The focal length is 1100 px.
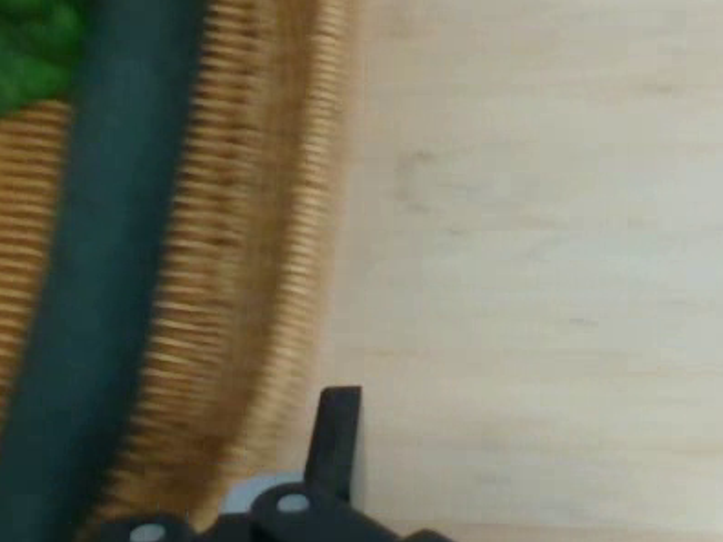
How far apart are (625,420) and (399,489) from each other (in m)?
0.072

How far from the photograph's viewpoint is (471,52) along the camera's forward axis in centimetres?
38.1

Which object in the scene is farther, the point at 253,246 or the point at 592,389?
the point at 253,246

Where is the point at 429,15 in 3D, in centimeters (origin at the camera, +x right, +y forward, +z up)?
(2.4, 38.8, 8.9)

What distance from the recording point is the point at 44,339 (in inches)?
12.31

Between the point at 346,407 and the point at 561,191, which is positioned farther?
the point at 561,191

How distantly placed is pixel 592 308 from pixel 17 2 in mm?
205

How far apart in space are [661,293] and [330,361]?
10.7 centimetres

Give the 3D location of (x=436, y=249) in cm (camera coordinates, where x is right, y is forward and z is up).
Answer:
(2.5, 36.1, 0.7)

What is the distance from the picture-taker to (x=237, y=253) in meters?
0.373

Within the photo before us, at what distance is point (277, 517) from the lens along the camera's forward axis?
134mm

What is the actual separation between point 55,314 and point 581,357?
0.513 ft

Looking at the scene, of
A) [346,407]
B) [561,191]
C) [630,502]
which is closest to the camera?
[346,407]

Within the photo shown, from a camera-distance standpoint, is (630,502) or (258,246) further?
(258,246)

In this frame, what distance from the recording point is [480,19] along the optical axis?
38.4 centimetres

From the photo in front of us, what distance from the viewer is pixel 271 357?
1.024 ft

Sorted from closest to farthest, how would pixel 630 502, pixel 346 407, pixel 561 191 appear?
pixel 346 407, pixel 630 502, pixel 561 191

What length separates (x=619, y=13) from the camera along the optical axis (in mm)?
375

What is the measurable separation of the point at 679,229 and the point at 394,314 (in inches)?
3.74

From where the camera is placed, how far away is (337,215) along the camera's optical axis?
0.371m

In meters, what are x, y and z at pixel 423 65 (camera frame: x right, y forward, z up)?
(0.022, 0.383, 0.071)

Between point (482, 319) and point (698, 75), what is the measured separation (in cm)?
10.8

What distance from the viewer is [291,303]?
307 mm
